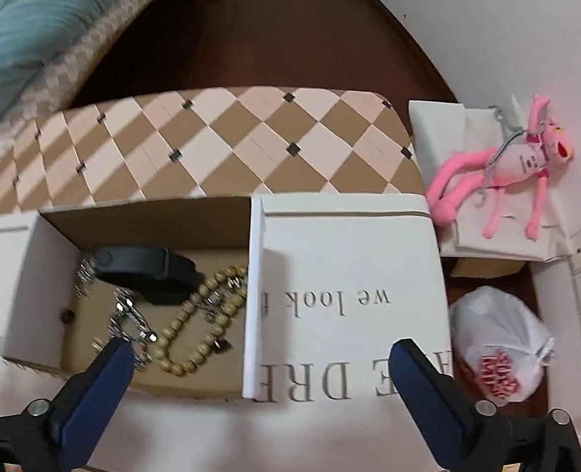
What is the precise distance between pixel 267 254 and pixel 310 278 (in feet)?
0.128

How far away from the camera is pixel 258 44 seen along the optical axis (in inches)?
46.89

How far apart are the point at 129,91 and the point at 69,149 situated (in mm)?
946

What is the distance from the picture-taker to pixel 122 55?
1.187 metres

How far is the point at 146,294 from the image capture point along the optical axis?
0.724 feet

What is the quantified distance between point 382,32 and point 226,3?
36.59 inches

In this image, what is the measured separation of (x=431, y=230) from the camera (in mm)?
267

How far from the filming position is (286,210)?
0.269 m

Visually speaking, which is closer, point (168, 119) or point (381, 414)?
point (381, 414)

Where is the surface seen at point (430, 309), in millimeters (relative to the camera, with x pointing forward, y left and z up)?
(231, -116, -58)

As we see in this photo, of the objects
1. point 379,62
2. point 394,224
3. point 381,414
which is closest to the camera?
point 381,414

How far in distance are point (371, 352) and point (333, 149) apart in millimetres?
194

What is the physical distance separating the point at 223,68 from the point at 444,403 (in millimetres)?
1283

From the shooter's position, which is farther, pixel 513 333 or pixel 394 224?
pixel 513 333

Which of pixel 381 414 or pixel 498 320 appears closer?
pixel 381 414

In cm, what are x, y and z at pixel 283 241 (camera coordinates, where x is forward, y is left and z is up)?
(25.5, 0.6, -0.4)

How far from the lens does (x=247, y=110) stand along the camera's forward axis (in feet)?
1.074

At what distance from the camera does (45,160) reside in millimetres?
299

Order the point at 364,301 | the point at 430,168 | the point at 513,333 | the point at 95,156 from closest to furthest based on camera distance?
1. the point at 364,301
2. the point at 95,156
3. the point at 513,333
4. the point at 430,168

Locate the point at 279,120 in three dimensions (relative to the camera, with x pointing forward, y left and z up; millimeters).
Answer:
(321, 10, 125)

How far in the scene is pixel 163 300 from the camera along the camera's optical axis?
22.2 cm

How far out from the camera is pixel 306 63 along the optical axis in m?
1.121

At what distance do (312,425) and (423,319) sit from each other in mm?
119
